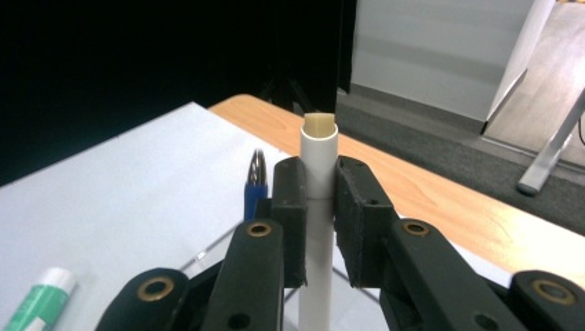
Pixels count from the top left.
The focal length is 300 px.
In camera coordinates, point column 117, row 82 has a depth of 0.851 m.
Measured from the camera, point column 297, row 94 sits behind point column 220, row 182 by 1.026 m.
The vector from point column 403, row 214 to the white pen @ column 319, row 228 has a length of 0.236 m.
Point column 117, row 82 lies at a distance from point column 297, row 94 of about 0.732 m.
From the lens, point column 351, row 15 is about 1.564 m away.
